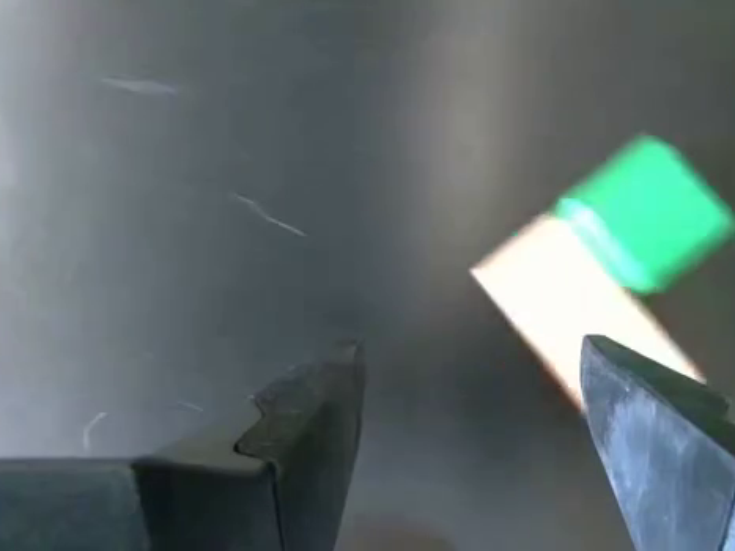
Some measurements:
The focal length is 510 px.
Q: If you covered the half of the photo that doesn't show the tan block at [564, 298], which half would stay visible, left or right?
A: right
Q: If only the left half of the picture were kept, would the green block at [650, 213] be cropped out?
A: yes
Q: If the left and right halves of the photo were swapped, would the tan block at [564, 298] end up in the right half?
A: no
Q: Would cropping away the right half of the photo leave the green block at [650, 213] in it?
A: no
